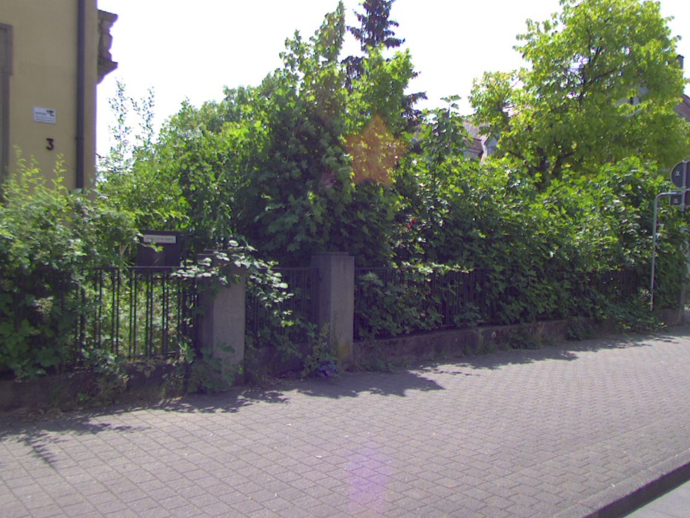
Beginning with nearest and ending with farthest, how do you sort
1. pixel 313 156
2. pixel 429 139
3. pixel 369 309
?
1. pixel 369 309
2. pixel 313 156
3. pixel 429 139

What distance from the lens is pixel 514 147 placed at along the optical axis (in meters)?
25.5

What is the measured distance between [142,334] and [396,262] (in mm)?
4016

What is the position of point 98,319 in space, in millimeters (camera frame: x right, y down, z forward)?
(-2582, 609, 6364)

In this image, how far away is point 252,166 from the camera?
940 cm

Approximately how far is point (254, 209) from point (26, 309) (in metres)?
3.88

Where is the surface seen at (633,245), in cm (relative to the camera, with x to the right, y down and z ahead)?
(693, -31, 1508)

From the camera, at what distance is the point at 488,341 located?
10016mm

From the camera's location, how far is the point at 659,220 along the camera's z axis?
610 inches

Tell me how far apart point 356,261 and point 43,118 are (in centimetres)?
490

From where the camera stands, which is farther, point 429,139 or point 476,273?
point 429,139

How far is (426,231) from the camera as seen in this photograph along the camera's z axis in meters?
10.3

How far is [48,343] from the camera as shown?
5.63 metres

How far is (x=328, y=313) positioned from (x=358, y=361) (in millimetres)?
745

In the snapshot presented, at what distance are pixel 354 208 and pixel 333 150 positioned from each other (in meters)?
0.87

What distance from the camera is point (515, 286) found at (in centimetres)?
1104

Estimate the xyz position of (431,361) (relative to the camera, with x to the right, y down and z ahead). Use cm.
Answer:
(120, 137, 857)

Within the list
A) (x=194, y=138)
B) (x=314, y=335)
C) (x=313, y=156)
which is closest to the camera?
(x=314, y=335)

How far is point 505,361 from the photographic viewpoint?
891cm

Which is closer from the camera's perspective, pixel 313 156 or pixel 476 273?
pixel 313 156

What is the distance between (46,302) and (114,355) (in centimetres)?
91

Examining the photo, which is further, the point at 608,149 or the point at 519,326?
the point at 608,149

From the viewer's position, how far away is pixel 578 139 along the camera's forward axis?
71.0ft
